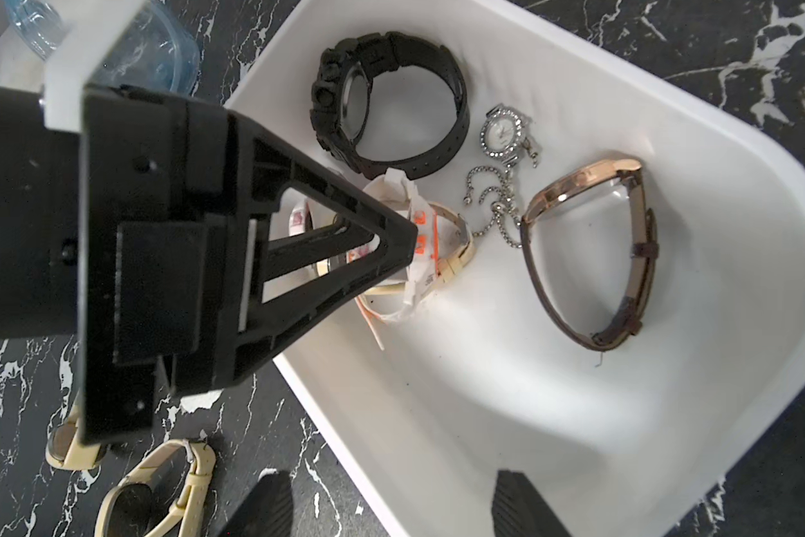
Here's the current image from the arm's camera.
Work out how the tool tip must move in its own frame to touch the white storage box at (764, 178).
0.112 m to the right, 0.046 m up and 0.066 m forward, gripper frame.
